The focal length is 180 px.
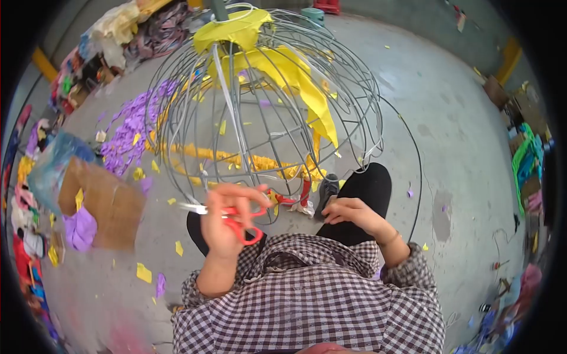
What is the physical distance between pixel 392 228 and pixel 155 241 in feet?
4.185

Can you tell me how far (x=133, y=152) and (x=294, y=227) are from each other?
1496 mm

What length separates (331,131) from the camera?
1.536 feet

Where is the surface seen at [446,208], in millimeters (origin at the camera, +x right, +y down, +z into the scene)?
(1214, 178, 874)

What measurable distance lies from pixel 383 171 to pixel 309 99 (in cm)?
31.9

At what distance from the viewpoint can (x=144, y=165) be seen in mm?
1211

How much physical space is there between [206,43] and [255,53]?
0.125 metres

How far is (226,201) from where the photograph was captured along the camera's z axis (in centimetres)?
25.0

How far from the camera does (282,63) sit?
39.4 centimetres

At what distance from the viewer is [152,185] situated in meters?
1.129

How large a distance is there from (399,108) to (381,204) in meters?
1.160

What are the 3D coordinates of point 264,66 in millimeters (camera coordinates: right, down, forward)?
(-32, -285, 376)

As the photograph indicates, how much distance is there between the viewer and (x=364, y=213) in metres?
0.360

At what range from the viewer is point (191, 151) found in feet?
1.896

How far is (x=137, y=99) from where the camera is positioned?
148.6 cm

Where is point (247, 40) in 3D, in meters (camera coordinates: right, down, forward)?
(-0.064, -0.306, 0.295)

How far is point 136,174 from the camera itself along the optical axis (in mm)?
1160

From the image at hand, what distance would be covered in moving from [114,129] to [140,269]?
158.8 cm
